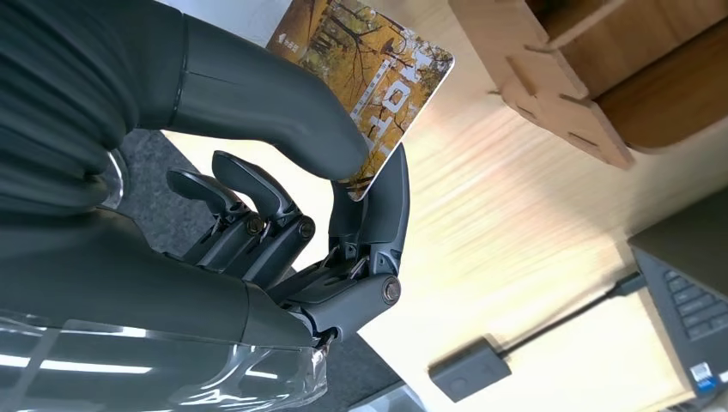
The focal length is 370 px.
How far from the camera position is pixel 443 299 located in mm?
336

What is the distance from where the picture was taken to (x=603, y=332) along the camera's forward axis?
1.182 ft

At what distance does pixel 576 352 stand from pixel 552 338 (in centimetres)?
3.5

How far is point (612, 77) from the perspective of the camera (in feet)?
0.60

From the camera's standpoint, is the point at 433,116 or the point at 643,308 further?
the point at 643,308

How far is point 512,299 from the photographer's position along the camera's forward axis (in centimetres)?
33.8

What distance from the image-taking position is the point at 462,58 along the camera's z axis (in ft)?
0.80

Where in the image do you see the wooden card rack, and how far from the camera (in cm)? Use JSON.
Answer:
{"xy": [549, 77], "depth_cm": 15.5}

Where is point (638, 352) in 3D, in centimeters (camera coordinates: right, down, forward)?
(28.0, 14.4, 37.3)

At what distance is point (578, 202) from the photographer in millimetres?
295

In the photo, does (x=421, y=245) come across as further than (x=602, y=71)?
Yes

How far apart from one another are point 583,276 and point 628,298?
0.195 ft

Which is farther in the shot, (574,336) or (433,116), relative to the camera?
(574,336)

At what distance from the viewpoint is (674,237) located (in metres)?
0.28

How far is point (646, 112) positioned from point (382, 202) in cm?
12.2

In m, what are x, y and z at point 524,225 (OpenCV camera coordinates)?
(0.133, 0.012, 0.303)

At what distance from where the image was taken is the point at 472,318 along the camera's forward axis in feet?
1.14

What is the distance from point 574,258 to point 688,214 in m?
0.09
